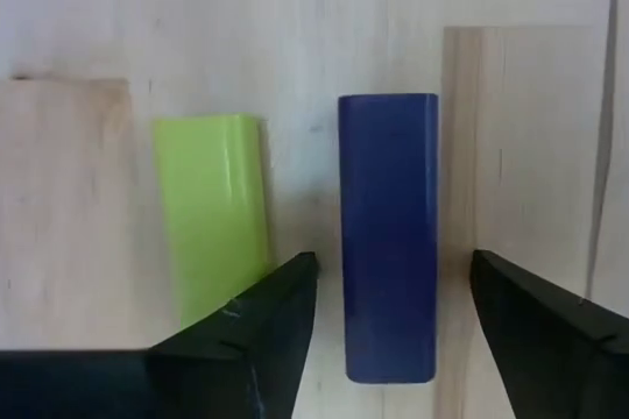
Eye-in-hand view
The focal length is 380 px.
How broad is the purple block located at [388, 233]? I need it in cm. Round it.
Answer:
2
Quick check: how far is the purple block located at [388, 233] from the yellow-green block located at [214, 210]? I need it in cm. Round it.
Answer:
4
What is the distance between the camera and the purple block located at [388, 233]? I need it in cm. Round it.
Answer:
9
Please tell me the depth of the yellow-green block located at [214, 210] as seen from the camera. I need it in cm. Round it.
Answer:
10
